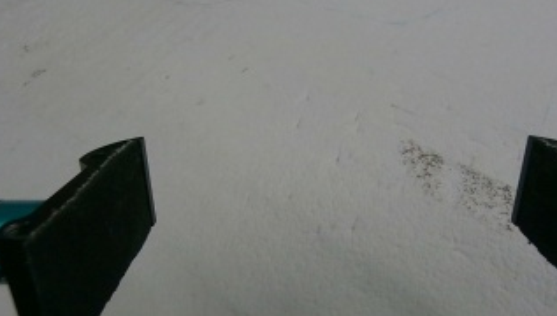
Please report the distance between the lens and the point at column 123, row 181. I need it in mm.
82 mm.

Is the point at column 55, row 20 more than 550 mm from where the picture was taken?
No.

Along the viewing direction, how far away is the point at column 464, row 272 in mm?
134 mm.

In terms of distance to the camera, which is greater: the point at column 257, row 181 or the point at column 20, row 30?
The point at column 20, row 30.

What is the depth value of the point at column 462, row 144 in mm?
167 mm.

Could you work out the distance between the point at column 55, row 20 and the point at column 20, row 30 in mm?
23 mm.

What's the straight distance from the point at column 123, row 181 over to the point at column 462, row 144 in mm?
143 mm.

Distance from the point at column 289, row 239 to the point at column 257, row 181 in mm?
31 mm.

